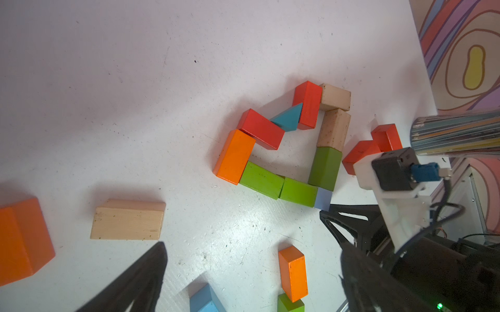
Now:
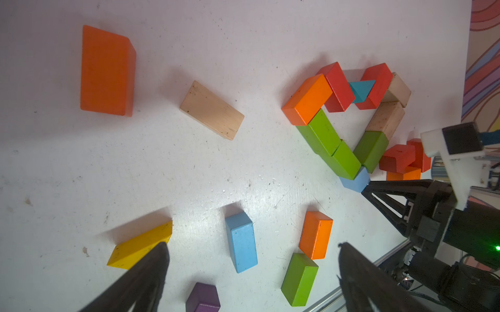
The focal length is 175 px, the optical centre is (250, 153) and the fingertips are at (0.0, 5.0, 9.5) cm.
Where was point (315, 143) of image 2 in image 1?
[257, 192]
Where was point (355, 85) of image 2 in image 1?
[280, 119]
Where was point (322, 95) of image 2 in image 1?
[245, 148]
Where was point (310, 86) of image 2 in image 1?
[228, 147]
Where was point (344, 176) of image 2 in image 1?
[304, 205]
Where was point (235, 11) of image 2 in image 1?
[126, 109]
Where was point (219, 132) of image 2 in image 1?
[142, 239]
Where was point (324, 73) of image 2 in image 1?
[240, 125]
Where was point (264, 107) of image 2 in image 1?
[193, 179]
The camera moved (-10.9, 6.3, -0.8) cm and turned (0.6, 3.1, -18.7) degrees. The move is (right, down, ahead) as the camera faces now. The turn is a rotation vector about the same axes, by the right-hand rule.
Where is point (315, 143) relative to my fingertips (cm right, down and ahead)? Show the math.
In image 1: (257, 192)
Lens distortion: small
With the camera's turn undone = (257, 192) rotated by (-0.6, -3.1, 18.7) degrees = (234, 193)
Shift in x = 234 − 315 = -81 px
Pixels from centre = 234 − 250 = -16 px
Depth = (focal length × move right − pixels from centre × move ahead) / shift = (175 × (-10.9) − (-16) × (-0.8)) / (-81) = (-1907.5 − 12.8) / (-81) = -1920.3 / (-81) = 23.7 cm
Right of the camera ≈ 8.7 cm
Down from the camera ≈ -1.2 cm
Offset = (right, down, depth) − fingertips = (8.7, -1.2, 23.7) − (0.0, 5.0, 9.5) = (8.7, -6.2, 14.2) cm
Is that point where the fingertips would close? no
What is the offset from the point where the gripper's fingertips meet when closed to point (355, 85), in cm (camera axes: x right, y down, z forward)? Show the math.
In image 1: (280, 119)
Lens distortion: small
With the camera's turn undone = (280, 119) rotated by (-0.6, -3.1, 18.7) degrees = (279, 131)
Shift in x = 279 − 355 = -76 px
Pixels from centre = 279 − 250 = 29 px
Depth = (focal length × move right − pixels from centre × move ahead) / shift = (175 × (-10.9) − 29 × (-0.8)) / (-76) = (-1907.5 − (-23.2)) / (-76) = -1884.3 / (-76) = 24.8 cm
Right of the camera ≈ 14.8 cm
Down from the camera ≈ -9.0 cm
Offset = (right, down, depth) − fingertips = (14.8, -9.0, 24.8) − (0.0, 5.0, 9.5) = (14.8, -14.0, 15.3) cm
Is that point where the fingertips would close? no
